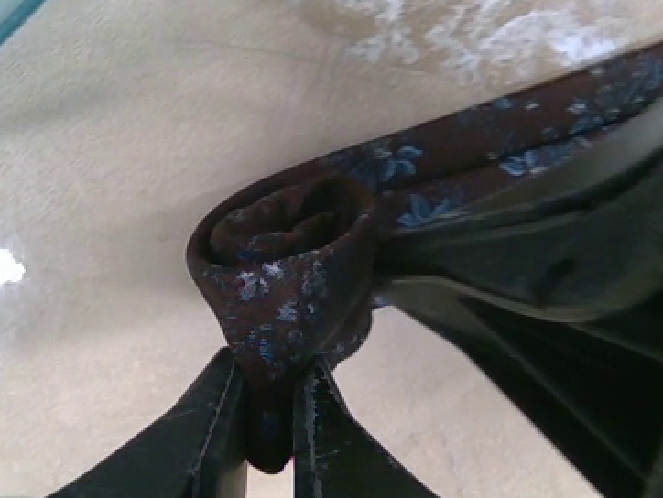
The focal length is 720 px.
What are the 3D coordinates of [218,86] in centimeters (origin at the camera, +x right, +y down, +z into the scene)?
(-2.9, -4.2, 18.5)

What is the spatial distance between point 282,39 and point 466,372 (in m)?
0.121

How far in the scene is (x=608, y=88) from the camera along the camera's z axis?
0.694 feet

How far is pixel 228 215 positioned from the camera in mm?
151

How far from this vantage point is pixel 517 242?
0.122 m

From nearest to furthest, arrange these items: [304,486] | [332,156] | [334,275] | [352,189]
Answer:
1. [304,486]
2. [334,275]
3. [352,189]
4. [332,156]

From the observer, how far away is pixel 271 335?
0.401 feet

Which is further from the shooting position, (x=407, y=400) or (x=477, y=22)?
(x=407, y=400)

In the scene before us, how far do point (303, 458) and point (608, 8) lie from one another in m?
0.175

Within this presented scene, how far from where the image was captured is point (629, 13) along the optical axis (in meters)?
0.212

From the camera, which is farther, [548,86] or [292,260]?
[548,86]

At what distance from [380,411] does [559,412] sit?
0.091 metres

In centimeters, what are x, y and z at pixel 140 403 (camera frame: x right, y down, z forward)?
(-5.6, 4.5, 20.6)

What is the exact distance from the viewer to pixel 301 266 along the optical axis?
12.3cm

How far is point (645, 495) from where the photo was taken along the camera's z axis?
12.4cm

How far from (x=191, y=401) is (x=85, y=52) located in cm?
10.3

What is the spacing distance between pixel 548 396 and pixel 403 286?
0.124 feet

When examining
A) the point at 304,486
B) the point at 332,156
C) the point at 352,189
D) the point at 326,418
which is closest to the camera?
the point at 304,486

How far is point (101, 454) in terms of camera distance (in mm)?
208

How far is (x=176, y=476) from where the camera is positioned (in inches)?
3.28

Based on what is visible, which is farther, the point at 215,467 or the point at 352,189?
the point at 352,189

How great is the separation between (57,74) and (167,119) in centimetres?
2.9

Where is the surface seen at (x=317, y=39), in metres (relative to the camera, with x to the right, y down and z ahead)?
(-0.004, -0.055, 0.189)
